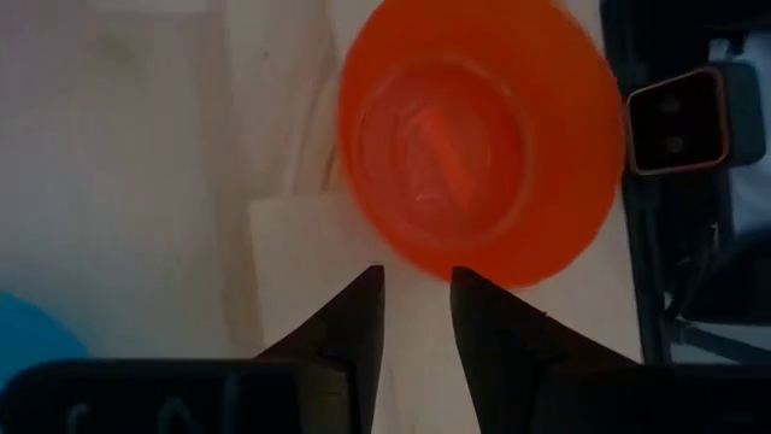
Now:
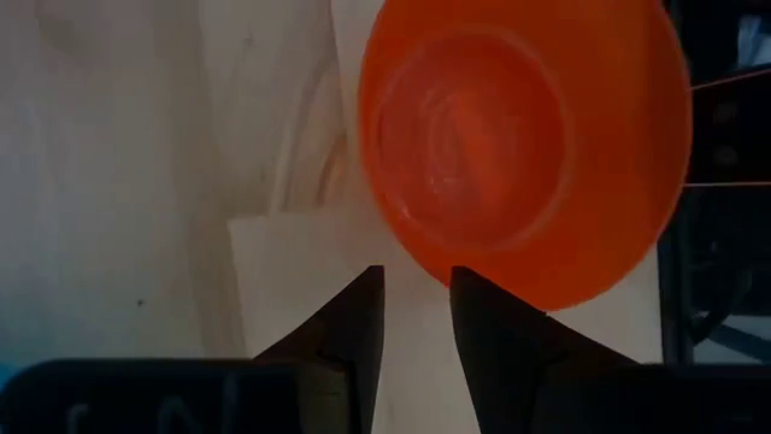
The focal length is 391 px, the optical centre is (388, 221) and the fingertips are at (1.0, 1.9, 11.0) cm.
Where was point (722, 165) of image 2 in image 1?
[671, 152]
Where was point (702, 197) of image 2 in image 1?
[661, 183]
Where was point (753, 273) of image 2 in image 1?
[707, 250]
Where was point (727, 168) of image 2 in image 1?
[676, 153]
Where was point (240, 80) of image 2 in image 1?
[257, 86]
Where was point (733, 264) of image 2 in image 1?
[692, 243]
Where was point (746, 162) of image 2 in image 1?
[690, 147]
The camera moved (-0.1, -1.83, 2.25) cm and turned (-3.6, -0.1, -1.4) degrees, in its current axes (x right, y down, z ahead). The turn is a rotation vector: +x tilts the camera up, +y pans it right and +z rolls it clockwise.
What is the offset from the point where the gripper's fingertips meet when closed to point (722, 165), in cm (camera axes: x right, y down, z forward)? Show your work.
Match in image 1: (671, 152)
Lens distortion: small
With the camera's turn undone = (671, 152) rotated by (3.6, 0.1, 1.4) degrees = (678, 133)
Shift in x = 678 - 722 = -44 px
Pixels from centre = 678 - 388 = 290 px
Depth = (focal length · move right - pixels from centre · move ahead) / shift = (391 · (-0.1) - 290 · 2.25) / (-44) = (-39.1 - 652.5) / (-44) = -691.6 / (-44) = 15.7 cm
Right of the camera ≈ 13.6 cm
Down from the camera ≈ -2.3 cm
From the fingertips = (right, down, depth) - fingertips = (13.6, -2.3, 15.7) - (1.0, 1.9, 11.0) = (12.6, -4.2, 4.7) cm
Between the fingers? no
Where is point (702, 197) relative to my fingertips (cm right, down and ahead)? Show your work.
Match in image 1: (661, 183)
Lens distortion: small
With the camera's turn undone = (661, 183) rotated by (3.6, 0.1, 1.4) degrees = (665, 165)
Shift in x = 665 - 702 = -37 px
Pixels from centre = 665 - 388 = 277 px
Depth = (focal length · move right - pixels from centre · move ahead) / shift = (391 · (-0.1) - 277 · 2.25) / (-37) = (-39.1 - 623.25) / (-37) = -662.35 / (-37) = 17.9 cm
Right of the camera ≈ 14.6 cm
Down from the camera ≈ -1.1 cm
From the fingertips = (right, down, depth) - fingertips = (14.6, -1.1, 17.9) - (1.0, 1.9, 11.0) = (13.6, -3.0, 6.9) cm
Between the fingers? no
